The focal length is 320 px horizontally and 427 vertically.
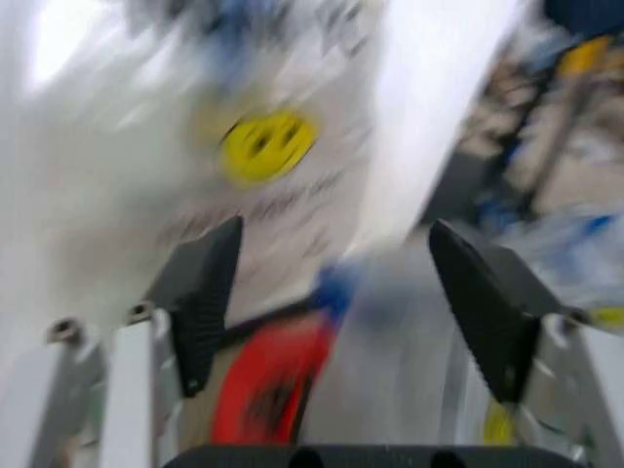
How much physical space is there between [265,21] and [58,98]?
158mm

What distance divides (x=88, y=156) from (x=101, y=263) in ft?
0.256

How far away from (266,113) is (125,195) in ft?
0.435

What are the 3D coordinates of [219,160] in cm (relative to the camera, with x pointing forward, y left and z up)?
(28.5, 8.2, 5.2)

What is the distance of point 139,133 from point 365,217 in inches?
16.28

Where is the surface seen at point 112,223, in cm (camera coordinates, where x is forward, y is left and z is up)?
(27.0, 17.0, 0.9)

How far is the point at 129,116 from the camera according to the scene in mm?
240

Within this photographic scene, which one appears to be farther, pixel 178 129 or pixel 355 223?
pixel 355 223

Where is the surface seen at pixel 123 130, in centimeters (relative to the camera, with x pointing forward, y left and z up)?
(24.3, 14.5, 6.2)

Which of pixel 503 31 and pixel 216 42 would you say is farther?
pixel 503 31

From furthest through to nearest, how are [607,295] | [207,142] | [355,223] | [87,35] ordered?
[607,295] > [355,223] > [207,142] > [87,35]

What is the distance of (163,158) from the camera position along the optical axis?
265 mm

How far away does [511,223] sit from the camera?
3.155 feet

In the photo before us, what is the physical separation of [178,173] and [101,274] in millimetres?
101

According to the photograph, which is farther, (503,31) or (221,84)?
(503,31)

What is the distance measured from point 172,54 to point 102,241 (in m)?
0.135

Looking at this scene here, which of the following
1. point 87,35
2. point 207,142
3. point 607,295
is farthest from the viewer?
point 607,295

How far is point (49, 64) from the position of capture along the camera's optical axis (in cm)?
21.0

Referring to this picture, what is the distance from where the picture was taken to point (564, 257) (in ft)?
2.433

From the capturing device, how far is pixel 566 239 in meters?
0.751

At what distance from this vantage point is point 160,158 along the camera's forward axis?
264mm

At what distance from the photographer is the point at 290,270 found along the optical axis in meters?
0.410

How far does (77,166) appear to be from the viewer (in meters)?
0.240
